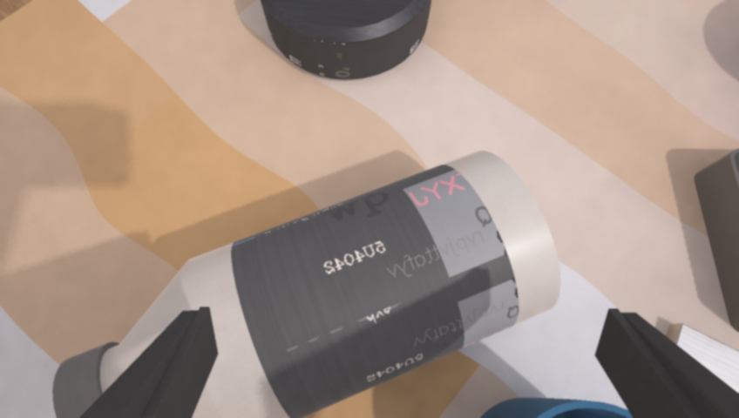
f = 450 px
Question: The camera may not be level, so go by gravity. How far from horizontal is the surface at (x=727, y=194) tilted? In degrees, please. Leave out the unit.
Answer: 90

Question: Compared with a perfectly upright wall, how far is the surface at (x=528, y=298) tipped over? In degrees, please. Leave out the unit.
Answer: 36

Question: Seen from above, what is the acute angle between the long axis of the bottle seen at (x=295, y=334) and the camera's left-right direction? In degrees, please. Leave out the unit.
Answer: 22

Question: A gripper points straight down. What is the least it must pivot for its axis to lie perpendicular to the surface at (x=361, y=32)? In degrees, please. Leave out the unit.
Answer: 45

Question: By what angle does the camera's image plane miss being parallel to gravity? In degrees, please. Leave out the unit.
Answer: 70

